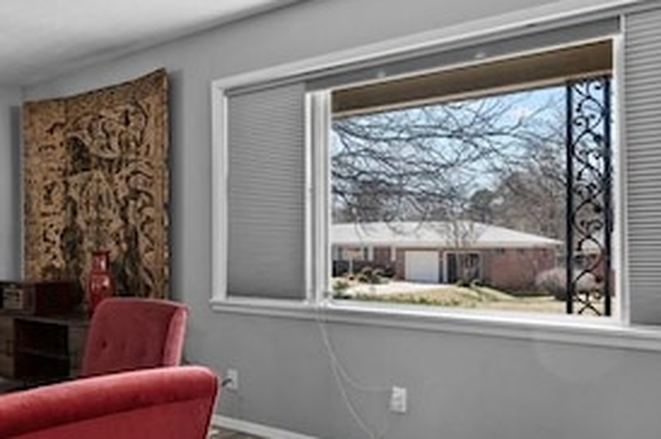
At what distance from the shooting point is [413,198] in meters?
3.90

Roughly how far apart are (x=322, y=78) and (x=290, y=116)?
279 mm

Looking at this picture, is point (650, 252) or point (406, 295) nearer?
point (650, 252)

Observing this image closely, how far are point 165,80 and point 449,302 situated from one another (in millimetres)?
2250

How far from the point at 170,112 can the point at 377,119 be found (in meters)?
1.41

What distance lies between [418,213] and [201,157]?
1.42 metres

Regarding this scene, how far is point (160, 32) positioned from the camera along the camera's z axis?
4.50 meters

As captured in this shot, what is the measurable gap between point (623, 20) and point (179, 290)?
278cm

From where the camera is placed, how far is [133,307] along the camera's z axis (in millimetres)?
3096

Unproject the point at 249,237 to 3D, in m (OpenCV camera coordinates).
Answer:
(-0.50, 0.11, 4.26)

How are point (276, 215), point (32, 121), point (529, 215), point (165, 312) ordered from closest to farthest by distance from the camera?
point (165, 312) → point (529, 215) → point (276, 215) → point (32, 121)

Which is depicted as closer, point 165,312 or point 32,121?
point 165,312

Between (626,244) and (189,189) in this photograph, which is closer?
(626,244)

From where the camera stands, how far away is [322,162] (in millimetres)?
4124

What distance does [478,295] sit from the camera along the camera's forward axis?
3665mm

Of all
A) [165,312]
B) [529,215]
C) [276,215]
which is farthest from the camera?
[276,215]

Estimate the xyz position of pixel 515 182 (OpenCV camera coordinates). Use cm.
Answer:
(81, -16, 358)

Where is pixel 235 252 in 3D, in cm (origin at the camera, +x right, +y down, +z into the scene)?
(-60, 20, 432)

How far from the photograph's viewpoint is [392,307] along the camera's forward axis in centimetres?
382

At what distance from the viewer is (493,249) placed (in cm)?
363

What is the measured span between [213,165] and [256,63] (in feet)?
2.15

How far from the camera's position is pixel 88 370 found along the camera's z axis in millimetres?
3209

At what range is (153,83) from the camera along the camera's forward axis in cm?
461
